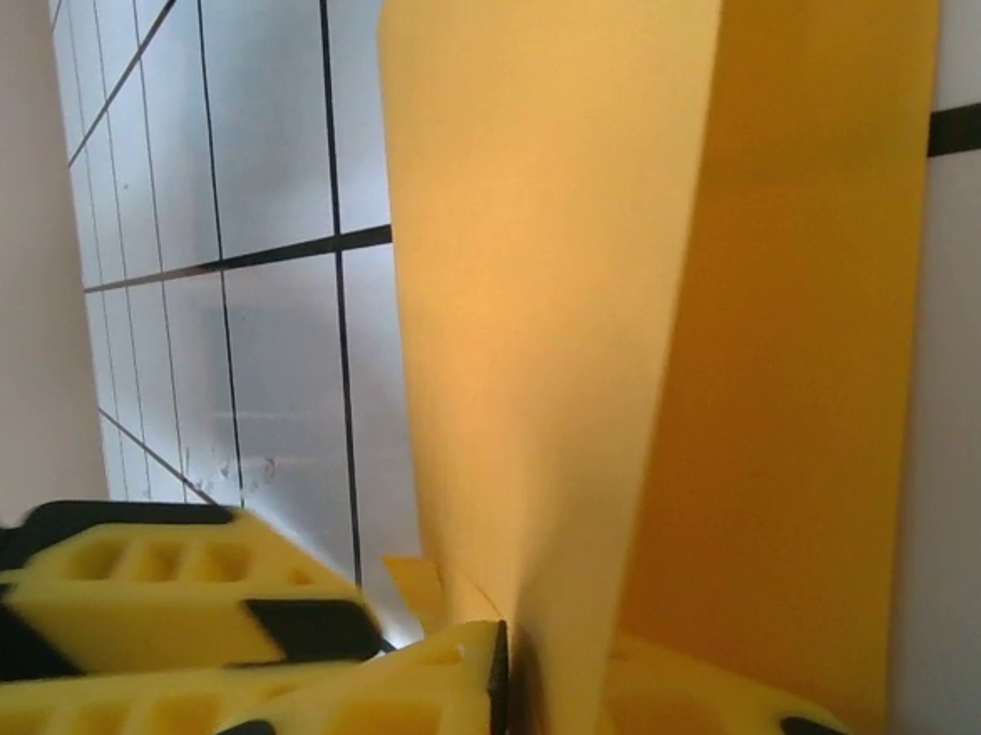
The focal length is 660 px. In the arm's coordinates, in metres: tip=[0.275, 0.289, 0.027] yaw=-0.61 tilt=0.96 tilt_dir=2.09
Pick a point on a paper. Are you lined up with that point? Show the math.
Paper: at (544, 302)
Spot straight below the gripper: (524, 653)
Gap right in the picture: about 0.009 m
Gap up in the picture: about 0.049 m
Picture right, in the arm's axes = (cos(yaw), sin(yaw)) = (cos(-0.61), sin(-0.61)) = (0.820, -0.573)
Picture up, in the arm's axes = (-sin(yaw), cos(yaw)) = (0.573, 0.820)
Move = gap right * picture right + gap up * picture up = 0.009 * (0.820, -0.573) + 0.049 * (0.573, 0.820) = (0.035, 0.035) m
Target = tip + move = (0.275, 0.289) + (0.035, 0.035) = (0.310, 0.324) m
Length of the move = sqrt(0.035^2 + 0.035^2) = 0.049 m
Lined up (within 0.02 m)? 0.049 >= 0.02, so no
